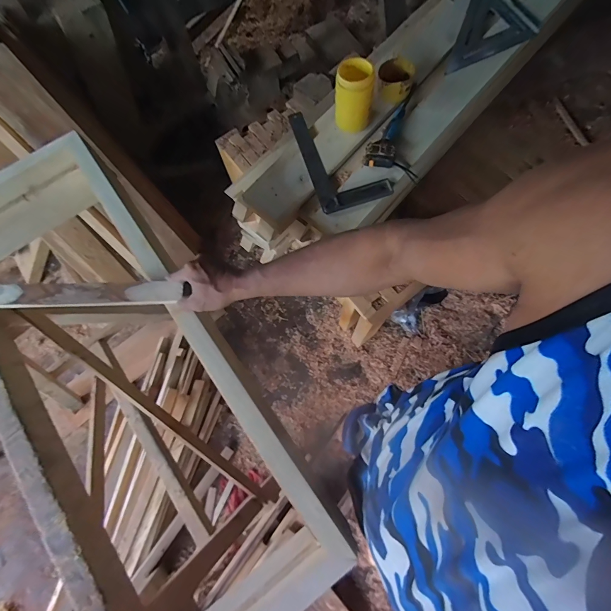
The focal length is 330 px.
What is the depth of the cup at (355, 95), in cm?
85.9
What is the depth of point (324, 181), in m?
0.875
